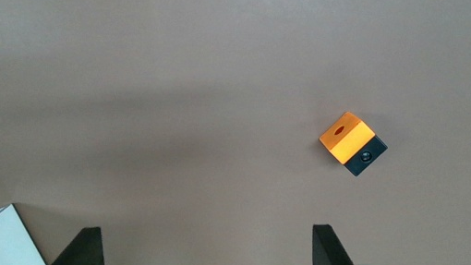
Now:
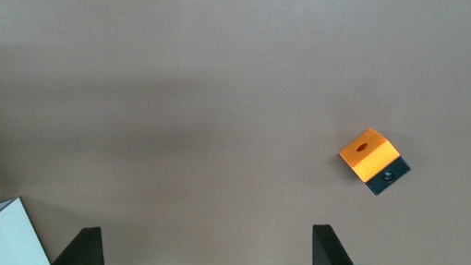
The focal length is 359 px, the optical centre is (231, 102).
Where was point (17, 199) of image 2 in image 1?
[10, 206]
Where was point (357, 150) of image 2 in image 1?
[335, 133]
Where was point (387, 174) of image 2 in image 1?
[365, 155]
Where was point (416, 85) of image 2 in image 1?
[388, 66]
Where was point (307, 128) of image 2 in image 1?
[286, 116]
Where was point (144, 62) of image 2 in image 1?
[122, 63]
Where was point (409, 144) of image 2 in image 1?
[385, 124]
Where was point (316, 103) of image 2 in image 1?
[292, 91]
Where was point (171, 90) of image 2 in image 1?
[150, 88]
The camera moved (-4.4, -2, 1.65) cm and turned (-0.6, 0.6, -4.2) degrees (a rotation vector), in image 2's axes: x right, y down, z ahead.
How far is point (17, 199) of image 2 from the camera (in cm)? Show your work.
Same point in image 1: (10, 206)
Lens distortion: small
With the camera's turn undone = (10, 206) rotated by (0.6, -0.6, 4.2) degrees = (-2, 186)
Disparity in x = -2 - 17 = -19 px
Pixels from centre = -2 - 231 = -233 px
Depth = (focal length × move right - pixels from centre × move ahead) / disparity = (359 × (-4.4) - (-233) × 1.65) / (-19) = (-1579.6 - (-384.45)) / (-19) = -1195.15 / (-19) = 62.9 cm
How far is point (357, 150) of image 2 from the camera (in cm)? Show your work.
Same point in image 1: (335, 133)
Lens distortion: small
With the camera's turn undone = (335, 133) rotated by (0.6, -0.6, 4.2) degrees = (328, 136)
Disparity in x = 328 - 357 = -29 px
Pixels from centre = 328 - 231 = 97 px
Depth = (focal length × move right - pixels from centre × move ahead) / disparity = (359 × (-4.4) - 97 × 1.65) / (-29) = (-1579.6 - 160.05) / (-29) = -1739.65 / (-29) = 60.0 cm
